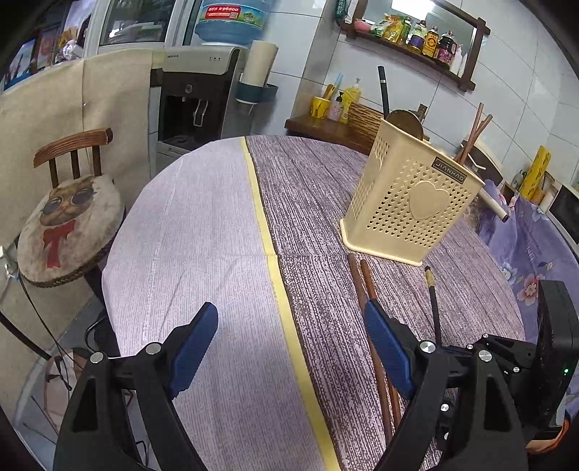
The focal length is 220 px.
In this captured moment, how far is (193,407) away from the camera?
0.106m

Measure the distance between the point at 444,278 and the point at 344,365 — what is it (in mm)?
231

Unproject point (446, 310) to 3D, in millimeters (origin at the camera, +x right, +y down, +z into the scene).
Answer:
(204, 88, 229)

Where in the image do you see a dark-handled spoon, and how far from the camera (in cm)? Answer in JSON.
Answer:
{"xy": [384, 94], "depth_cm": 19.5}

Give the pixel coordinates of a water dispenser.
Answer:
(199, 98)

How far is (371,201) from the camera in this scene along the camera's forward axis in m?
0.223

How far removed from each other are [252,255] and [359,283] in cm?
11.5

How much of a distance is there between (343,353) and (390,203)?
15.7 centimetres

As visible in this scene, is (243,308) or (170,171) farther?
(170,171)

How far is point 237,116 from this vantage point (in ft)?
2.325

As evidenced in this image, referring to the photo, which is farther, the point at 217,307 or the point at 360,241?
the point at 360,241

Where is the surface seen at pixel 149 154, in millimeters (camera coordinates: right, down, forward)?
(-593, -371, 742)

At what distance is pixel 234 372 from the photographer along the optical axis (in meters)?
0.134

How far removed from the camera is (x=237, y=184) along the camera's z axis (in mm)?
302

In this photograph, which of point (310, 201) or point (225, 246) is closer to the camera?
point (225, 246)

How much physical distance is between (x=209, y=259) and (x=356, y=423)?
0.191m

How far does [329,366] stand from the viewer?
0.504 feet

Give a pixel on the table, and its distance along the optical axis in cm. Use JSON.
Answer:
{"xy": [203, 232], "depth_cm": 22.2}

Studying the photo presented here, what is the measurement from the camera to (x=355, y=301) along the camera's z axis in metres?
0.210

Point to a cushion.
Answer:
[69,217]

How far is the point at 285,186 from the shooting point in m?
0.335

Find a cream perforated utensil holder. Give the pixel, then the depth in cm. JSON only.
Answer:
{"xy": [411, 201], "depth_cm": 21.2}
